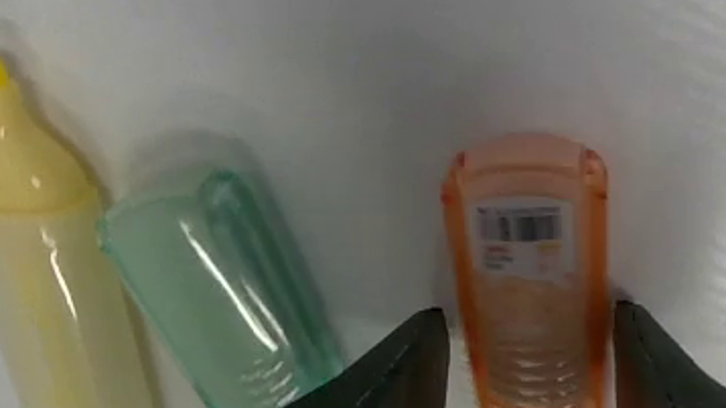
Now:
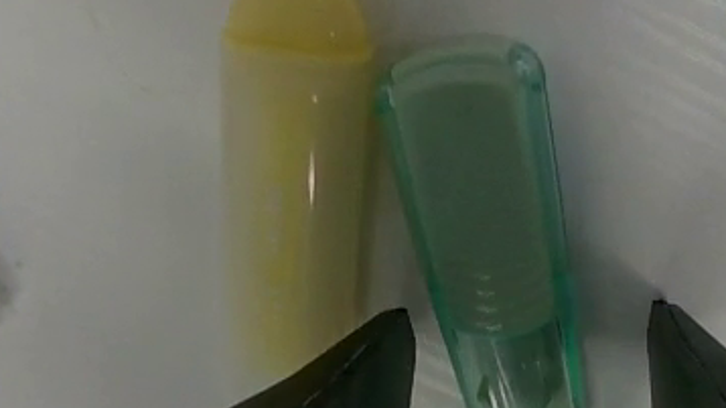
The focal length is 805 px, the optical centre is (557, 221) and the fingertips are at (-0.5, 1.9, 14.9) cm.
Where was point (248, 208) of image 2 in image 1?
[26, 347]
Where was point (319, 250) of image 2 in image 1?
[100, 375]
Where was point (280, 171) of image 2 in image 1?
[43, 315]
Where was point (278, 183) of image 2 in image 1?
[45, 325]
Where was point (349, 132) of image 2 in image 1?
[98, 271]
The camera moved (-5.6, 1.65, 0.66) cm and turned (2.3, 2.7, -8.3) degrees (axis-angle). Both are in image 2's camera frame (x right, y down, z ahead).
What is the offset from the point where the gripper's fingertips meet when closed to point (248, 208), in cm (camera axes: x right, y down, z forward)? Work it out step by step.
In image 1: (26, 347)
Lens distortion: small
With the camera's turn undone = (26, 347) rotated by (-2.3, -2.7, 8.3) degrees = (-49, 301)
Disparity in x = -49 - 248 = -297 px
Pixels from centre = -49 - 557 = -606 px
Depth = (focal length × move right - pixels from centre × move ahead) / disparity = (805 × (-5.6) - (-606) × 0.66) / (-297) = (-4508 - (-399.96)) / (-297) = -4108.04 / (-297) = 13.8 cm
Right of the camera = (x - centre x) × depth / focal length = (248 - 557) × 13.8 / 805 = -5.3 cm
Down from the camera = (y - centre y) × depth / focal length = (208 - 221) × 13.8 / 805 = -0.2 cm
From the fingertips = (right, down, depth) - fingertips = (-5.3, -0.2, 13.8) - (-0.5, 1.9, 14.9) = (-4.8, -2.1, -1.1) cm
Is that point where the fingertips would close? no
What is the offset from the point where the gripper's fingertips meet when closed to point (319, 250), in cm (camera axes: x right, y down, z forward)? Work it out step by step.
In image 1: (100, 375)
Lens distortion: small
With the camera's turn undone = (100, 375) rotated by (-2.3, -2.7, 8.3) degrees = (24, 341)
Disparity in x = 24 - 319 = -295 px
Pixels from centre = 24 - 557 = -533 px
Depth = (focal length × move right - pixels from centre × move ahead) / disparity = (805 × (-5.6) - (-533) × 0.66) / (-295) = (-4508 - (-351.78)) / (-295) = -4156.22 / (-295) = 14.1 cm
Right of the camera = (x - centre x) × depth / focal length = (319 - 557) × 14.1 / 805 = -4.2 cm
Down from the camera = (y - centre y) × depth / focal length = (250 - 221) × 14.1 / 805 = 0.5 cm
From the fingertips = (right, down, depth) - fingertips = (-4.2, 0.5, 14.1) - (-0.5, 1.9, 14.9) = (-3.7, -1.4, -0.8) cm
Is that point where the fingertips would close? maybe
